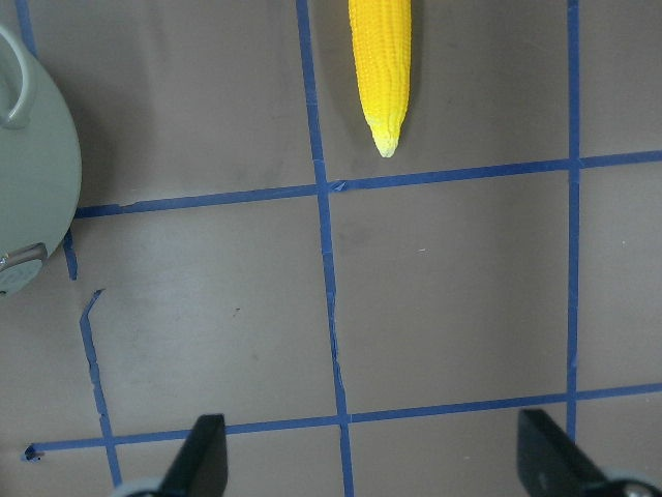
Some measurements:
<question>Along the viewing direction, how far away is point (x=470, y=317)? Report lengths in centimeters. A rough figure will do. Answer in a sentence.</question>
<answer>The z-distance from the camera to point (x=470, y=317) is 47 centimeters.</answer>
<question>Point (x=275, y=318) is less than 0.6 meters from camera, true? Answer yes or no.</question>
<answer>yes</answer>
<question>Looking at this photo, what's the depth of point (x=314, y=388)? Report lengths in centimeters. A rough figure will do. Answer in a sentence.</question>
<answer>Seen from the camera, point (x=314, y=388) lies at a depth of 49 centimeters.</answer>
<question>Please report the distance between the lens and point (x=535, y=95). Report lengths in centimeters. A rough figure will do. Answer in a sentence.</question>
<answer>The estimated depth of point (x=535, y=95) from the camera is 43 centimeters.</answer>
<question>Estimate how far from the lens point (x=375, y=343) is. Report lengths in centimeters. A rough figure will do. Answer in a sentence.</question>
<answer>The distance between the lens and point (x=375, y=343) is 48 centimeters.</answer>
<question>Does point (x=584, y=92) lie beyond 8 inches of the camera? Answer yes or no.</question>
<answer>yes</answer>
